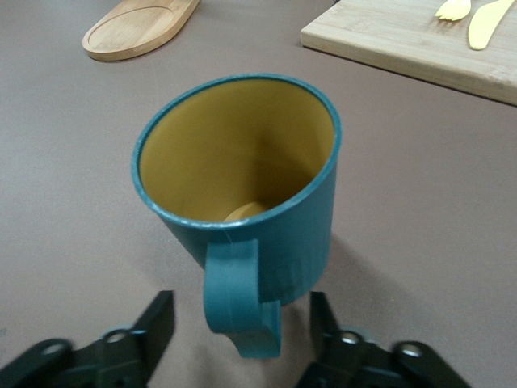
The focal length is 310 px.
toward the handle, the camera-relative depth direction for the cup: closer
The answer for where the cup is vertically in the image relative to the handle is up.
